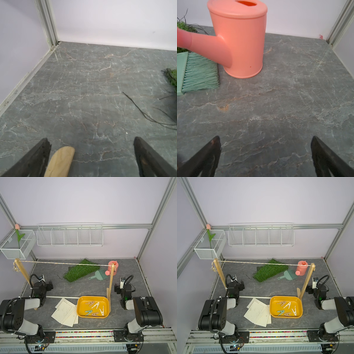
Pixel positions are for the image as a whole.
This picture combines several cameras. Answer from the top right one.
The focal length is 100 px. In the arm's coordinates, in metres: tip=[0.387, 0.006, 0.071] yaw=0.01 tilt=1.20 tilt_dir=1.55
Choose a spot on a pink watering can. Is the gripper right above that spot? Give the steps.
Pink watering can: at (239, 39)
Where the gripper would land: (262, 155)
Gap right in the image: about -0.044 m
Gap up in the image: about 0.126 m
Image right, in the arm's axes = (cos(yaw), sin(yaw)) = (cos(0.01), sin(0.01)) = (1.000, 0.010)
Image up, in the arm's axes = (-sin(yaw), cos(yaw)) = (-0.010, 1.000)
Move = gap right * image right + gap up * image up = -0.044 * (1.000, 0.010) + 0.126 * (-0.010, 1.000) = (-0.045, 0.126) m
Target = tip + move = (0.387, 0.006) + (-0.045, 0.126) = (0.342, 0.132) m
Length of the move = sqrt((-0.045)^2 + 0.126^2) = 0.134 m
Lined up (within 0.02 m)? 0.134 >= 0.02, so no
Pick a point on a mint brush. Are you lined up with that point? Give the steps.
Mint brush: at (183, 75)
Where the gripper would land: (262, 155)
Gap right in the image: about -0.162 m
Gap up in the image: about 0.122 m
Image right, in the arm's axes = (cos(yaw), sin(yaw)) = (cos(0.01), sin(0.01)) = (1.000, 0.010)
Image up, in the arm's axes = (-sin(yaw), cos(yaw)) = (-0.010, 1.000)
Move = gap right * image right + gap up * image up = -0.162 * (1.000, 0.010) + 0.122 * (-0.010, 1.000) = (-0.163, 0.120) m
Target = tip + move = (0.387, 0.006) + (-0.163, 0.120) = (0.224, 0.126) m
Length of the move = sqrt((-0.163)^2 + 0.120^2) = 0.202 m
Lined up (within 0.02 m)? 0.202 >= 0.02, so no
